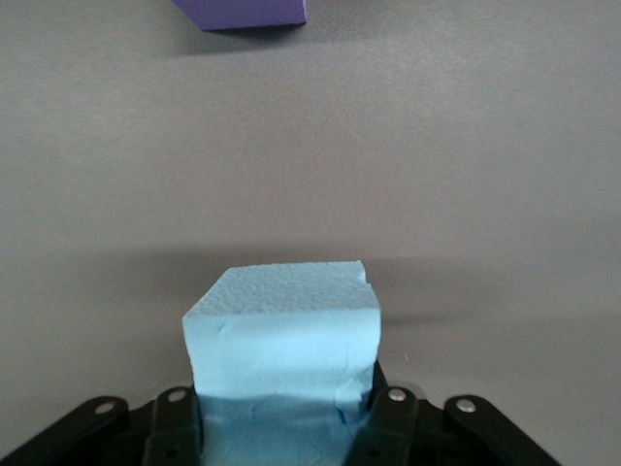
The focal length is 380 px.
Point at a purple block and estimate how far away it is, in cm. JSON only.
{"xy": [212, 15], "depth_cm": 19.0}
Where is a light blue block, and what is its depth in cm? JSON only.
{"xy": [283, 335], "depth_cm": 10.3}
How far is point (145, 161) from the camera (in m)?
0.224
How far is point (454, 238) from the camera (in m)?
0.226
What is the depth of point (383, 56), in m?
0.209
